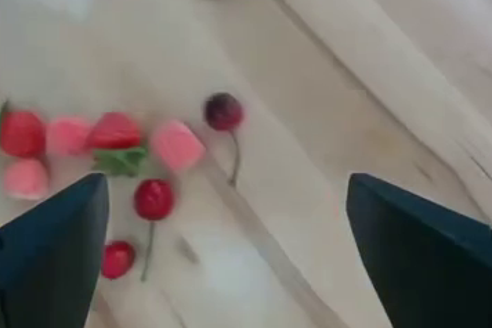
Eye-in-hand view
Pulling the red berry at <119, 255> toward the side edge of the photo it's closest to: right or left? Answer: Left.
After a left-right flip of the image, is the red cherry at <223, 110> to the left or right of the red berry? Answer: Left.
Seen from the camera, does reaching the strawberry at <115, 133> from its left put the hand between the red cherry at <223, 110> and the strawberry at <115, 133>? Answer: No.
